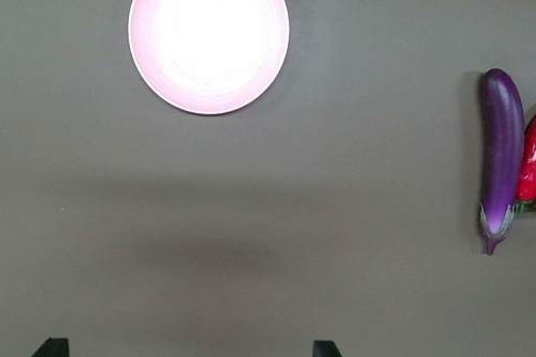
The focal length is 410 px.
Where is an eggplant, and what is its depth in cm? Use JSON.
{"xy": [505, 123], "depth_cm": 51.4}
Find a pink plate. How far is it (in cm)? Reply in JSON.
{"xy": [209, 17], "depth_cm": 51.5}
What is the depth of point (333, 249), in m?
0.582
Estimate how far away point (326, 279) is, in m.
0.591
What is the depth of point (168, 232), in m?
0.580
